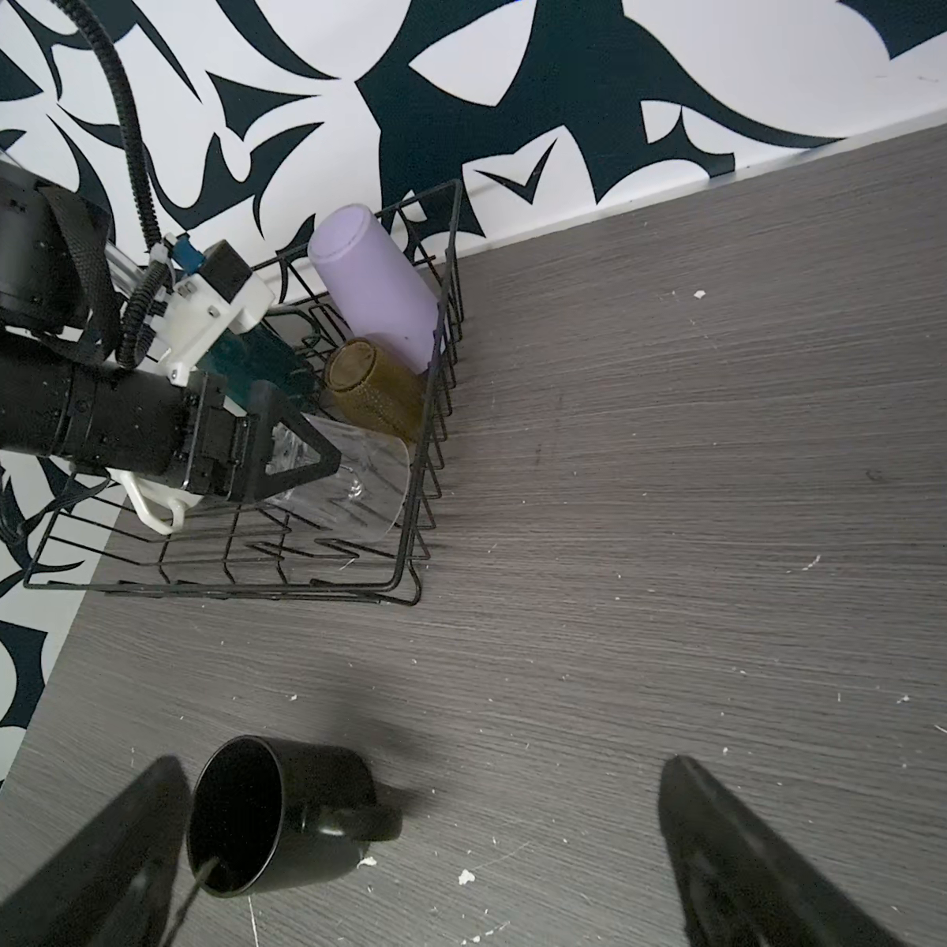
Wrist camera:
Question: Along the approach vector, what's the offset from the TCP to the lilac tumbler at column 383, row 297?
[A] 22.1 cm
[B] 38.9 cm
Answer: B

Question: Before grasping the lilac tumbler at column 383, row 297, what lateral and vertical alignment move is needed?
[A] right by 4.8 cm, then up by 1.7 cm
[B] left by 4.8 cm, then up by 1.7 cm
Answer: B

